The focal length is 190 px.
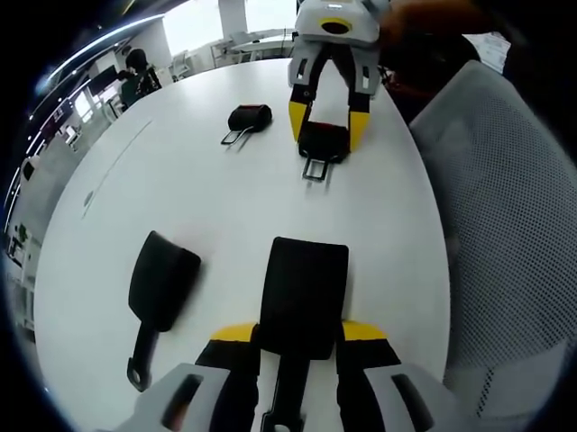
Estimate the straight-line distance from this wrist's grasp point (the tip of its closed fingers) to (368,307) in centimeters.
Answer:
5.0

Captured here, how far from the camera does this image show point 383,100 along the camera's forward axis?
0.27m

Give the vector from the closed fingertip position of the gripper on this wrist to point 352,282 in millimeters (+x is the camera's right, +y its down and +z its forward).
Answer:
(38, -19, 19)

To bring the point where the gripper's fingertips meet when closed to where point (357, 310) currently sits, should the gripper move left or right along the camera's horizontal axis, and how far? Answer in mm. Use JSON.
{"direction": "right", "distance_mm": 41}

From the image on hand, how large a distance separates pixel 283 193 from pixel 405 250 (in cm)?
12.0

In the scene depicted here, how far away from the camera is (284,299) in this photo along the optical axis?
10.7 centimetres

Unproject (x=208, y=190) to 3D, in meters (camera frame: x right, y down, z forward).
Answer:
(-0.089, -0.039, 0.178)

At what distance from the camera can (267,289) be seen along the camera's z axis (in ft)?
0.36

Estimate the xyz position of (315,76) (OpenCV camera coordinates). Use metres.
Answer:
(0.022, -0.170, 0.162)

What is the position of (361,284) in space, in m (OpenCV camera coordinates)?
(0.048, 0.042, 0.133)

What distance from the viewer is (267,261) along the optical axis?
14.3 centimetres

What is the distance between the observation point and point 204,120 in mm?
249

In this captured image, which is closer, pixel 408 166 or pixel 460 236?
pixel 460 236

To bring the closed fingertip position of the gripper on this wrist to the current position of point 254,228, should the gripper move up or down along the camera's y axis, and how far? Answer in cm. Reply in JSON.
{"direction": "up", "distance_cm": 5.9}

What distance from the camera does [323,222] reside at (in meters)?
0.16

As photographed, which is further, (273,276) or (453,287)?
(453,287)

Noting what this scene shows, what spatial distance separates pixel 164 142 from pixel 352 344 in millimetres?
345

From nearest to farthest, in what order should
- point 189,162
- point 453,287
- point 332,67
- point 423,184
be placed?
point 453,287
point 423,184
point 189,162
point 332,67

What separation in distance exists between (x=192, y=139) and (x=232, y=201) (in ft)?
0.48

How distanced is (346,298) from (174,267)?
12.7cm

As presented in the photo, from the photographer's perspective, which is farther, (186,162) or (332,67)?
(332,67)

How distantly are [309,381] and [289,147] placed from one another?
0.22 metres

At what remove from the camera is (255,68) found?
0.39 metres

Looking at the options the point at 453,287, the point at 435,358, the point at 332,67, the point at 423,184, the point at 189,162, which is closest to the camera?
the point at 435,358

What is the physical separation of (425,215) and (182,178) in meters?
0.27

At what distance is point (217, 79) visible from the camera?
0.37 m

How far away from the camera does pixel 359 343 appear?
0.07 metres
